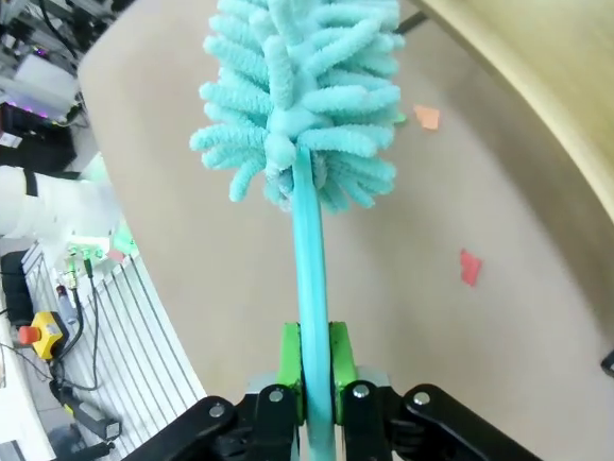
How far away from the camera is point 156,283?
1.442 ft

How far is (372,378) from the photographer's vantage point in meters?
0.120

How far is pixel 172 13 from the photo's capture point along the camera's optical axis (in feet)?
1.628

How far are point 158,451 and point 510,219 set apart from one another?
1.072ft

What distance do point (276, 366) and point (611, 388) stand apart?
340 millimetres

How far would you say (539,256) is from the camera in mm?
299

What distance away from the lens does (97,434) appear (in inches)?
23.11

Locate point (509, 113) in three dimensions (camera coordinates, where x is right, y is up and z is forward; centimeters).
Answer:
(19.5, 11.4, 32.2)

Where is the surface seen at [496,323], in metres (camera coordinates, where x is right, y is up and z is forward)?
(0.170, -0.081, 0.306)

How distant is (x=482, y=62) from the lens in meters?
0.186

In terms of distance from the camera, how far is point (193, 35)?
1.546 feet

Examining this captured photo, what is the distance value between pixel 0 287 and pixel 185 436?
93.8cm

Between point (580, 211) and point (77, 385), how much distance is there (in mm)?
907

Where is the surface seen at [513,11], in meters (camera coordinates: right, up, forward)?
(0.121, 0.129, 0.175)

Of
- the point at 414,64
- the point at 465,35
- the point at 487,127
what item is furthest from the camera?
the point at 414,64

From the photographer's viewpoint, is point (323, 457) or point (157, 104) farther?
point (157, 104)

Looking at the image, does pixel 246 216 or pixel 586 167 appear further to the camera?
pixel 246 216

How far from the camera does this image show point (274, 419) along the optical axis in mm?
98

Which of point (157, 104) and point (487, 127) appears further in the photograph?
point (157, 104)

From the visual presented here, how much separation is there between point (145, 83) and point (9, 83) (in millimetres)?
1758

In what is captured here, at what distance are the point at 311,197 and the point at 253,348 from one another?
29.1cm

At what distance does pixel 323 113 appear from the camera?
138mm

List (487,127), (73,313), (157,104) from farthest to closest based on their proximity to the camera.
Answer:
(73,313)
(157,104)
(487,127)
